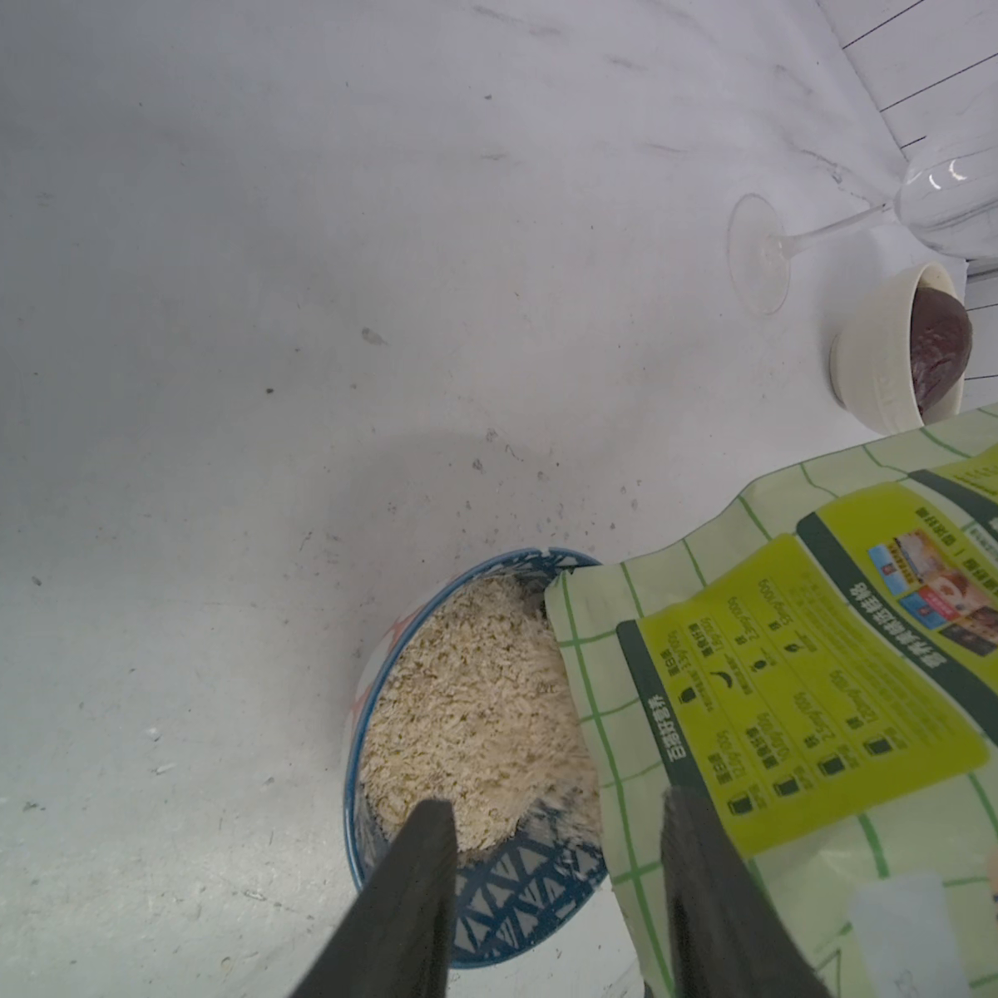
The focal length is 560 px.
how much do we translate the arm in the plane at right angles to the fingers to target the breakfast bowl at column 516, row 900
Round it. left 0 cm, down 11 cm
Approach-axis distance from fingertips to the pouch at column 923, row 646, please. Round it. 4 cm
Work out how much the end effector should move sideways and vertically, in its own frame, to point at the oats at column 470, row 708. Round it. left 2 cm, down 6 cm
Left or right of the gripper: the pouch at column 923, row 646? right
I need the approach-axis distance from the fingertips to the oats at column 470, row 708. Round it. 8 cm
